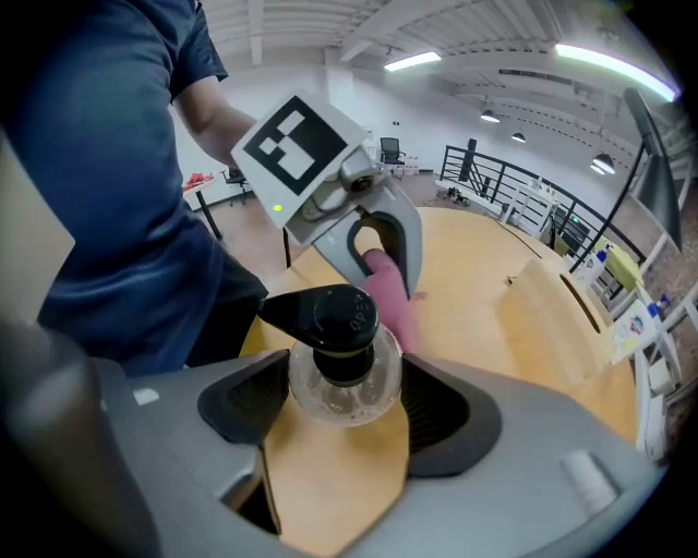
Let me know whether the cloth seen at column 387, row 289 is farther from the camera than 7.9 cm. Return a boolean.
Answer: True
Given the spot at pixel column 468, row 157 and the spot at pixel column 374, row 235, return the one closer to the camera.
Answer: The spot at pixel column 374, row 235
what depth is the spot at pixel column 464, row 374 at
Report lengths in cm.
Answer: 4.9 cm
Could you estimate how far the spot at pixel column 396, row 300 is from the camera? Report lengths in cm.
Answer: 13.0 cm
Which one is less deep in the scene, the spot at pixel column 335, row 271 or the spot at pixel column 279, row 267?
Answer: The spot at pixel column 335, row 271
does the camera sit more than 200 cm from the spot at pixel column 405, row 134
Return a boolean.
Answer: True
